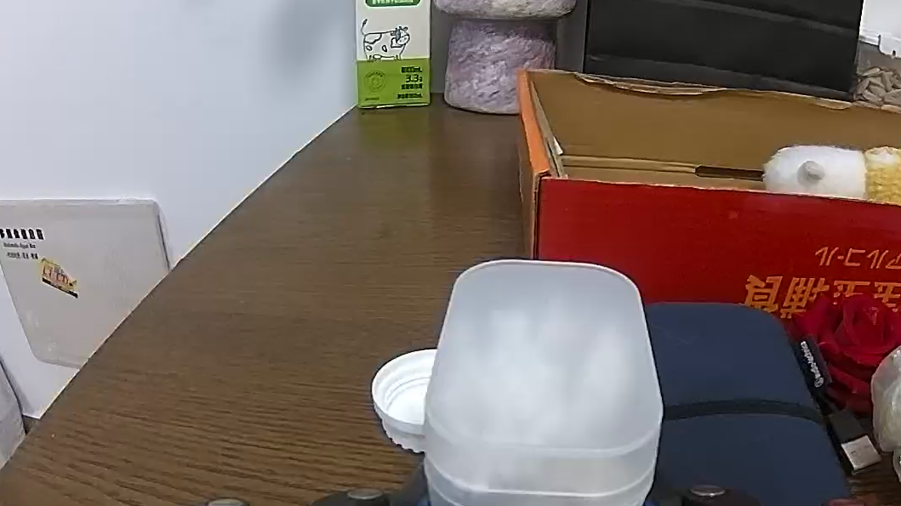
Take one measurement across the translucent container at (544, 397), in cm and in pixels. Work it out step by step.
True size ≈ 3.8 cm
Edges: (425, 445), (655, 456)
Size in pixels = √((655 - 425)² + (456 - 445)²) = 230 px
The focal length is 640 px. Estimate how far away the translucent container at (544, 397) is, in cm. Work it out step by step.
Depth = focal length × true size / size in pixels = 640 × 3.8 / 230 = 10.6 cm
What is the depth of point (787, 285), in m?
0.255
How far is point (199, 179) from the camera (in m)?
0.756
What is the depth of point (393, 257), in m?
0.332
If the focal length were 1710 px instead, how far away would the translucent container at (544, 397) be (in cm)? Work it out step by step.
Depth = focal length × true size / size in pixels = 1710 × 3.8 / 230 = 28.3 cm
